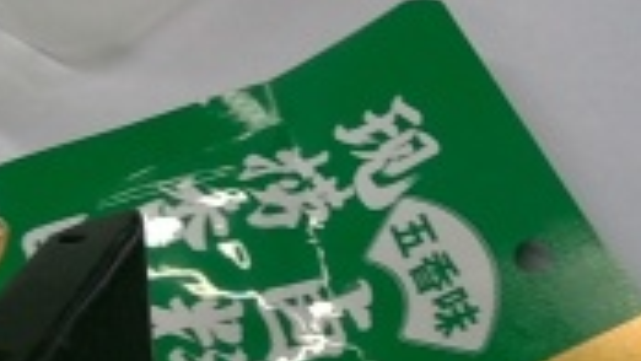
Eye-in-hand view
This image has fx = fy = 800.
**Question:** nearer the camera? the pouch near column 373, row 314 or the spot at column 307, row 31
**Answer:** The pouch near column 373, row 314.

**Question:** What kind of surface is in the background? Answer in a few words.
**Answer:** A plain, pale grey-white surface

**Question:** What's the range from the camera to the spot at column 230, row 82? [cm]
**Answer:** ~23.8 cm.

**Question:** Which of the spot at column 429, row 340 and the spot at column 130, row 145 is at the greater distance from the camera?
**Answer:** The spot at column 130, row 145.

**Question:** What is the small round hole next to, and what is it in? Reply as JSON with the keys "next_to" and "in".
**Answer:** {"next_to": "fan-shaped label", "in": "green packet"}

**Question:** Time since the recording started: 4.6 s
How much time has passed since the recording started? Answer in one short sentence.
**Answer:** 4.6 s have passed since the recording started.

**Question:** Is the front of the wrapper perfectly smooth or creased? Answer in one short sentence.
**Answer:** It is creased, with shiny wrinkles across it.

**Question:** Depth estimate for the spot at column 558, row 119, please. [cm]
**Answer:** ~21.0 cm.

